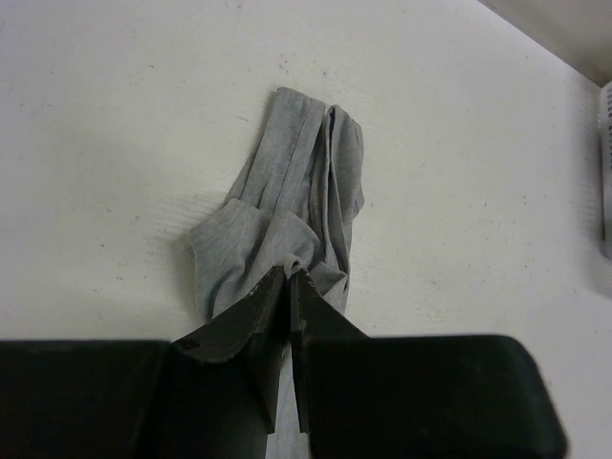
### what depth is pixel (x=229, y=142) at
Roughly is fine.
about 29cm

### So how far away from us is pixel (x=265, y=406) in this picture? Roughly is fine.
about 10cm

### How far is pixel (x=237, y=306) from where the picture was taken? Roughly is fine.
about 10cm

### Is pixel (x=95, y=289) less than 30cm out from the lens? Answer yes or no.
yes

### What depth does the camera see pixel (x=72, y=253) at? Roughly is fine.
about 24cm

### How far does the camera sit from pixel (x=323, y=120)? Roughly is fine.
about 34cm

### What's the distance to pixel (x=413, y=167) from the camera position? Roughly is fine.
about 38cm

